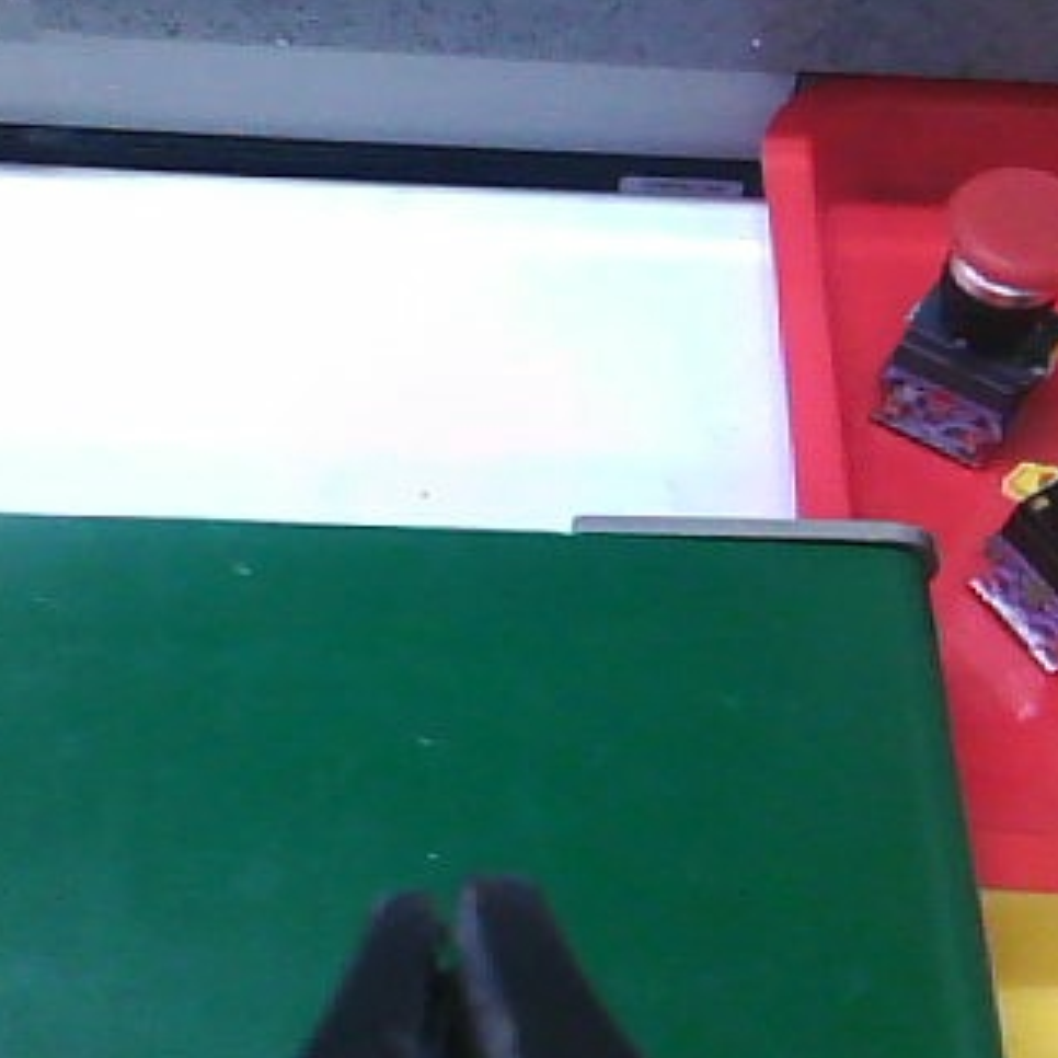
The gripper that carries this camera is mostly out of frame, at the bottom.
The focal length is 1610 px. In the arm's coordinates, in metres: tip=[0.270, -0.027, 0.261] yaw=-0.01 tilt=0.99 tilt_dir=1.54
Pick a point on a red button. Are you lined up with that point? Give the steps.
Red button: pixel (1023, 225)
Going straight down, the gripper lands: below the image
Gap right in the image: about 0.139 m
Gap up in the image: about 0.250 m
Image right, in the arm's axes = (cos(yaw), sin(yaw)) = (cos(-0.01), sin(-0.01)) = (1.000, -0.010)
Image up, in the arm's axes = (-sin(yaw), cos(yaw)) = (0.010, 1.000)
Move = gap right * image right + gap up * image up = 0.139 * (1.000, -0.010) + 0.250 * (0.010, 1.000) = (0.142, 0.249) m
Goal = tip + move = (0.270, -0.027) + (0.142, 0.249) = (0.412, 0.222) m
Distance to move = sqrt(0.142^2 + 0.249^2) = 0.287 m
Lined up (within 0.02 m)? 0.287 >= 0.02, so no
